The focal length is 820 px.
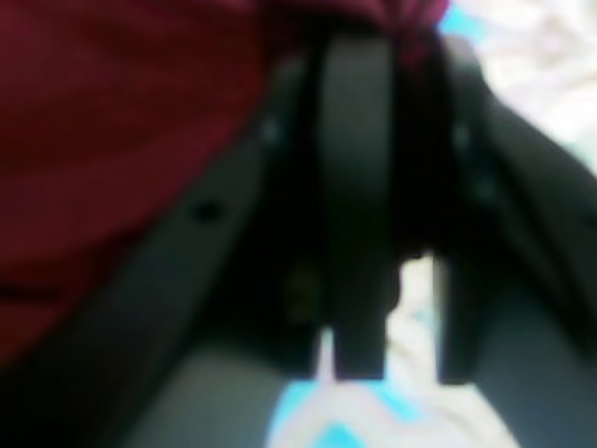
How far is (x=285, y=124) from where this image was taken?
0.315 feet

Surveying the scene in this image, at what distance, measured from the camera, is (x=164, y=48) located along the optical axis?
5.46 inches

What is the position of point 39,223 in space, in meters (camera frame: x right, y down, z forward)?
(-0.042, -0.001, 0.142)

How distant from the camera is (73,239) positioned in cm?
14.3

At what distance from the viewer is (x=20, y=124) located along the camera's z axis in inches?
5.51

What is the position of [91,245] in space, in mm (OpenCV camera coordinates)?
(-34, 3, 143)

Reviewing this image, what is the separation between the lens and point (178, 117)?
0.142 metres

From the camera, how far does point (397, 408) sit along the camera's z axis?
196mm

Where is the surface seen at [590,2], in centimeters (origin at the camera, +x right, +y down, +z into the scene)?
(7.0, -5.3, 18.5)

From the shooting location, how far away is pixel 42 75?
0.138 m

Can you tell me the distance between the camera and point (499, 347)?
0.093 metres

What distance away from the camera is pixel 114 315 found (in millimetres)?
74
